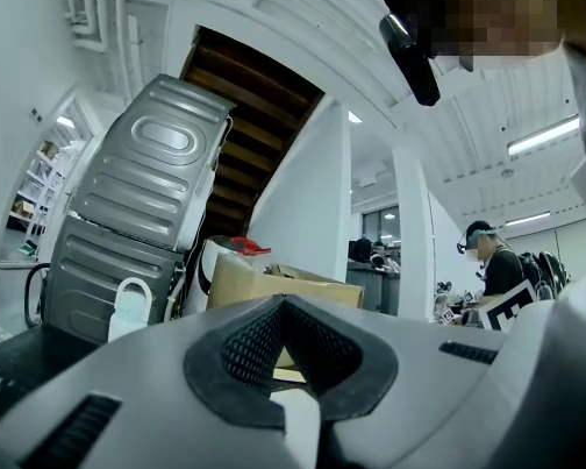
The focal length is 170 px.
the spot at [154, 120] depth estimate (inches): 22.1
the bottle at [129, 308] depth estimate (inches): 10.7
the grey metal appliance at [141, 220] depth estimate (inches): 21.3
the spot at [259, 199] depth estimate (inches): 102.1
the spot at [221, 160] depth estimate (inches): 72.2
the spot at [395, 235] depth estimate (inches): 222.7
